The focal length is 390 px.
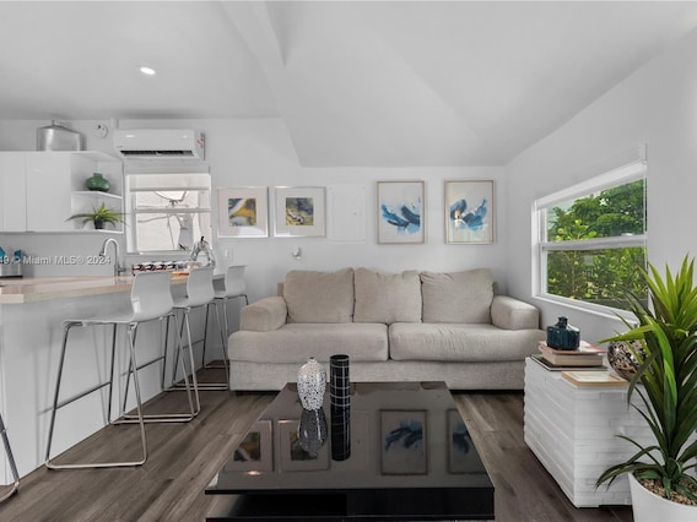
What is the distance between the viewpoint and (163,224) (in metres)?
4.30

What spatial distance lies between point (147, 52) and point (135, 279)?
1843 mm

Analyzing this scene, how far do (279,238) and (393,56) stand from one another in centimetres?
216

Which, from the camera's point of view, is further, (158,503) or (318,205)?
(318,205)

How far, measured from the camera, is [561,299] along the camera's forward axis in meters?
3.13

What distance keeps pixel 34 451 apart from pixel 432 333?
256cm

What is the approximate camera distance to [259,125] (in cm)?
423

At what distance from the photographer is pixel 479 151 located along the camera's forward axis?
3.90 m

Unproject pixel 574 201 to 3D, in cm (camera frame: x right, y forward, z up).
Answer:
(170, 298, 45)

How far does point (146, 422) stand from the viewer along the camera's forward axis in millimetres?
2621

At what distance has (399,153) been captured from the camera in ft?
13.0

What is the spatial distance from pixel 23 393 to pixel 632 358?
2895mm

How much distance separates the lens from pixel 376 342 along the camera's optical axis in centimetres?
306

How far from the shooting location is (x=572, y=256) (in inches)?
119

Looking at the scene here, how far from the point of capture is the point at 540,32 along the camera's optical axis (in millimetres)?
2139

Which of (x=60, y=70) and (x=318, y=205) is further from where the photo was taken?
(x=318, y=205)

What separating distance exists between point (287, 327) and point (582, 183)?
2494mm

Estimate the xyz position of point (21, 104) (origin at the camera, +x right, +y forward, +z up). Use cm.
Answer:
(-322, 387, 154)

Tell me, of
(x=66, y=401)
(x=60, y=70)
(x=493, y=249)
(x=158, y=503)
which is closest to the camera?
(x=158, y=503)

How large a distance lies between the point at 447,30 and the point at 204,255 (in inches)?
118

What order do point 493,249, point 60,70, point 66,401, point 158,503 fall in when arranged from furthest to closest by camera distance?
point 493,249 → point 60,70 → point 66,401 → point 158,503

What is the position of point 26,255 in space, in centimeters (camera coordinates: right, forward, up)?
(-346, 422, 6)

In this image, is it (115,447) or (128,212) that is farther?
(128,212)
